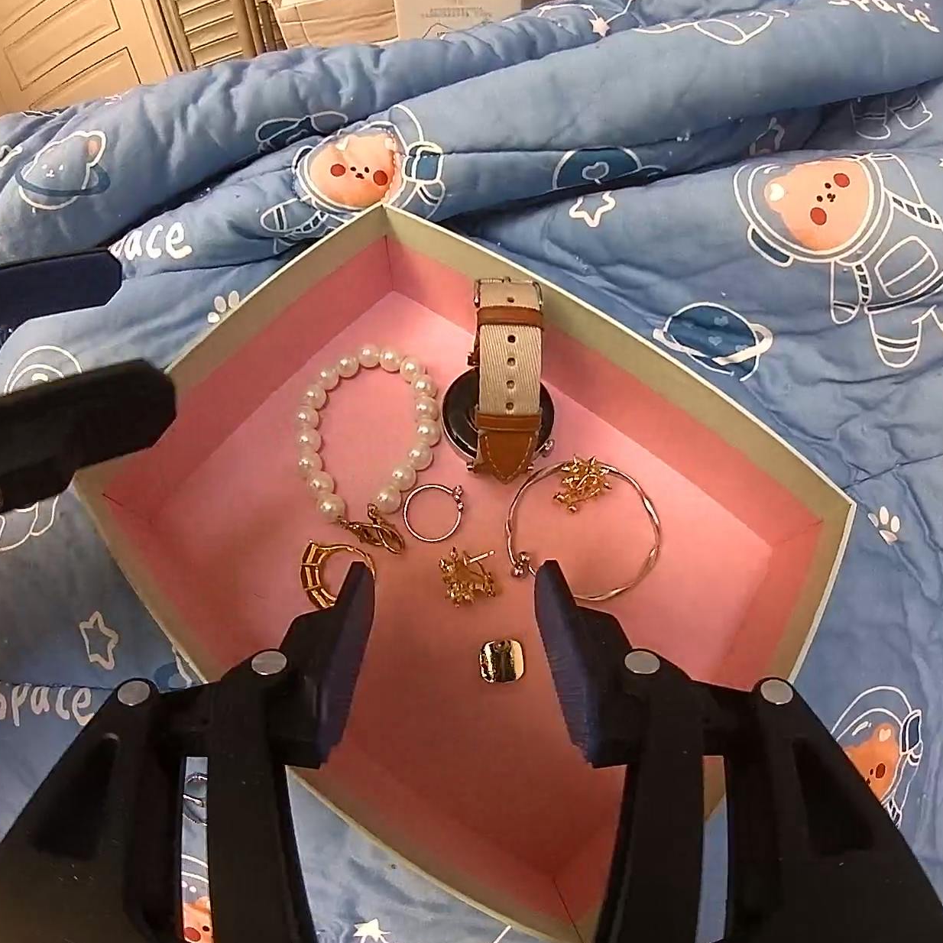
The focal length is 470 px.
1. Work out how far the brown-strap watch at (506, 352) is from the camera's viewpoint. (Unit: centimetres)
11.9 centimetres
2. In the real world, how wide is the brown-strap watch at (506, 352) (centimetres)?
1.6 centimetres
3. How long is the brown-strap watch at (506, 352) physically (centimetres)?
5.7 centimetres
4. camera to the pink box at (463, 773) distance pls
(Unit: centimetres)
12.1 centimetres
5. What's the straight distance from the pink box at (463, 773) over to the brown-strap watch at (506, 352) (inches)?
5.0 inches
